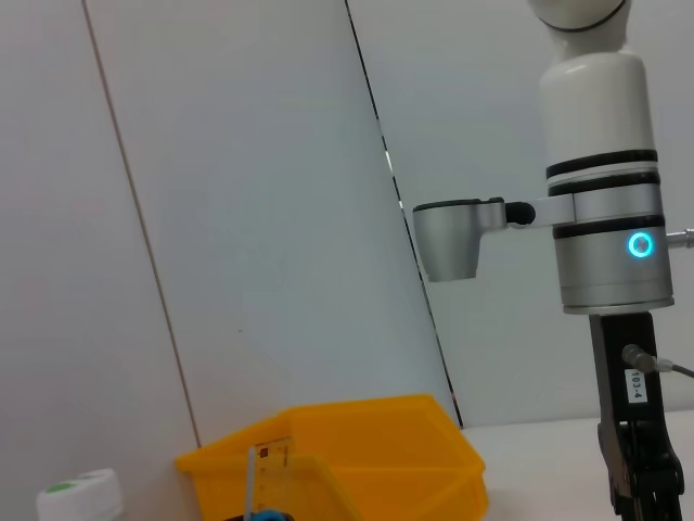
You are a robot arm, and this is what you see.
Say which is more distant from the camera: pixel (471,472) or pixel (225,227). Tell me briefly.
Answer:
That would be pixel (225,227).
How far is pixel (587,353) to pixel (346,406) in cm? Tell me briefly.
Answer:
They're about 33.0 cm apart.
Report the depth value at pixel (465,358). Give it in cm. Tell me briefly.
Answer:
Roughly 88.6 cm.
Find the distance between pixel (587,353) and the camera. Give it in cm. Tell me briefly.
Answer:
78.2 cm, roughly.
From where this photo was taken, how far away is pixel (346,406) in cm? Tell me briefly.
Answer:
Estimated at 61.6 cm.
What is the direct line distance between pixel (225,227) and pixel (683,98) in cm? Tell me briefly.
Answer:
Just about 48.8 cm.
